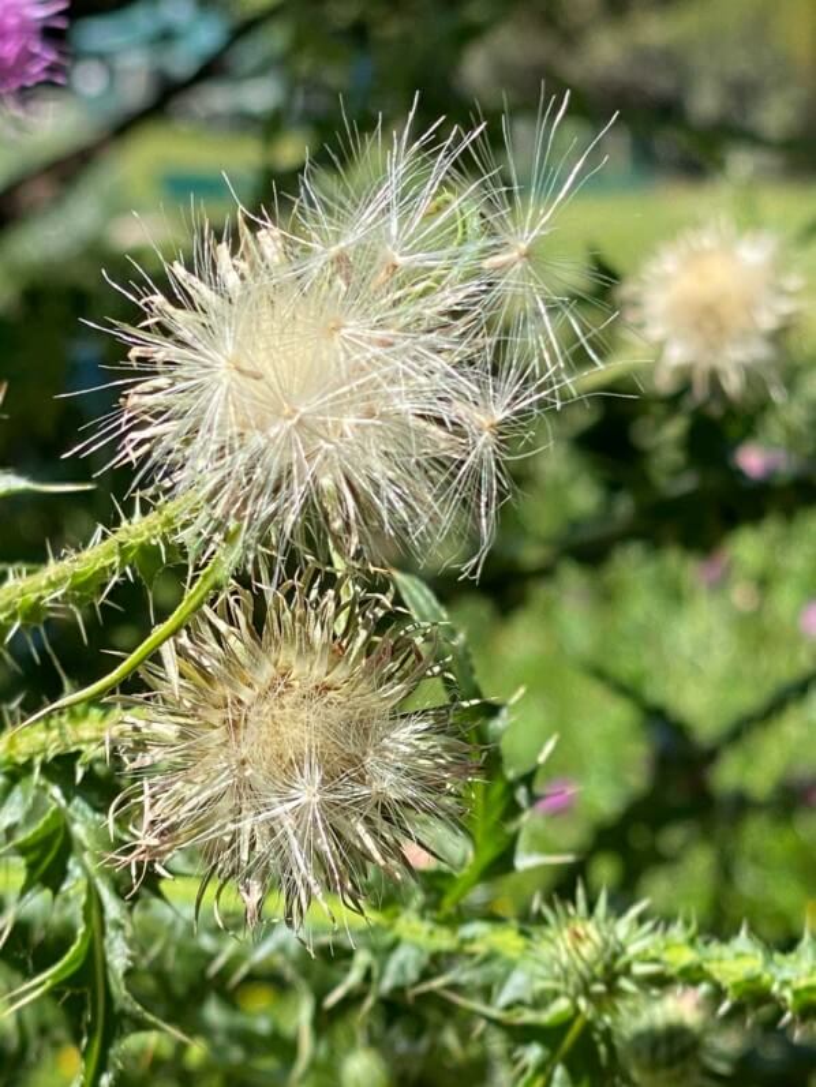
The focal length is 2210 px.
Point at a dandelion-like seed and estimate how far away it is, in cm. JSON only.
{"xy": [352, 355], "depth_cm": 15.5}
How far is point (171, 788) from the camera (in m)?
0.157
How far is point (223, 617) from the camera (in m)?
0.159
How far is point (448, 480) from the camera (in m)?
0.160
